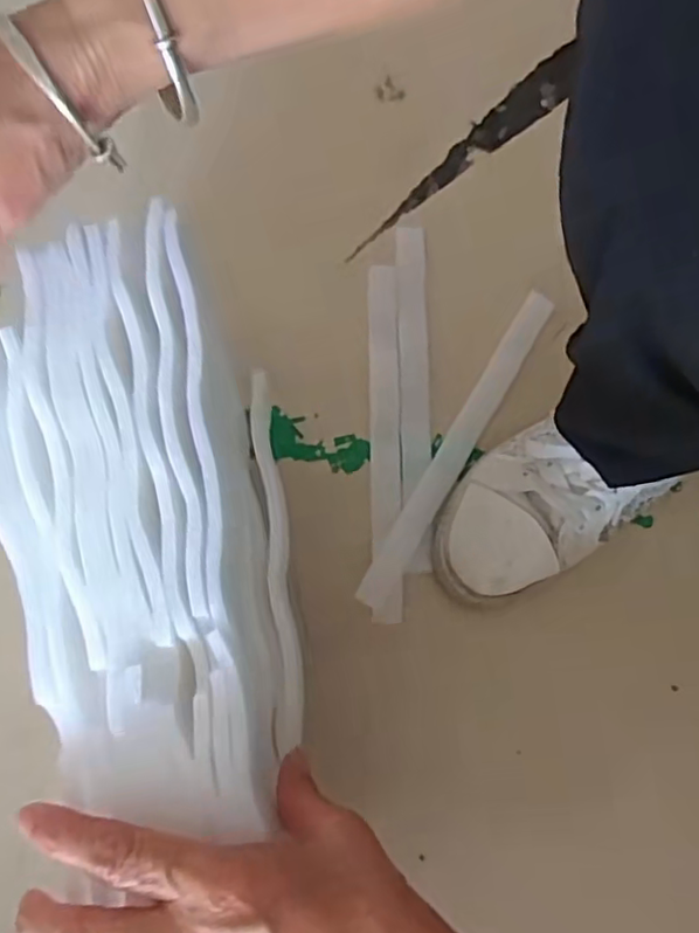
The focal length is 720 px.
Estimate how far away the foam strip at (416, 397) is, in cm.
50.2
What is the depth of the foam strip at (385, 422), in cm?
49.3
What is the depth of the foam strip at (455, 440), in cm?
49.4
